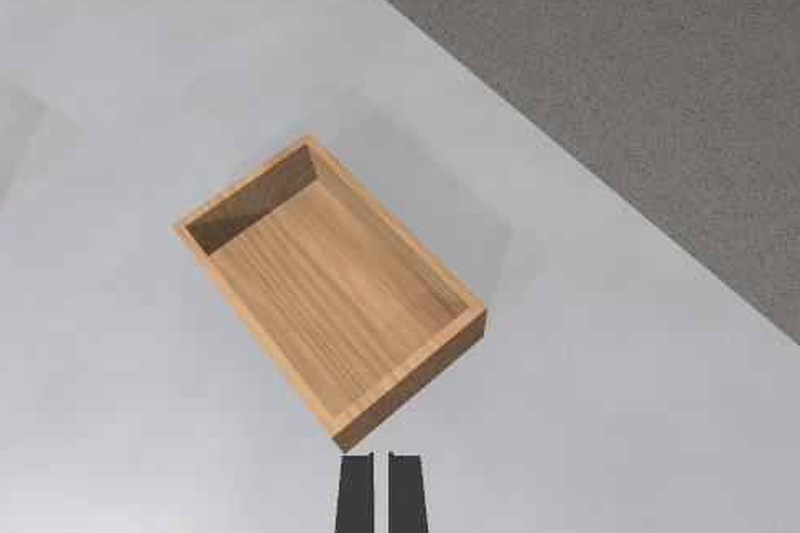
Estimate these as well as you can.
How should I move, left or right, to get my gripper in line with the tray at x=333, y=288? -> Left.
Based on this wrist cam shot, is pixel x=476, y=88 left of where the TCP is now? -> No.
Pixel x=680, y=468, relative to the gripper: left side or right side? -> Right.
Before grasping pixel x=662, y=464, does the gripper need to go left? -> No.
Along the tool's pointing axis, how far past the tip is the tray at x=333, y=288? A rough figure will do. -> 15 cm.
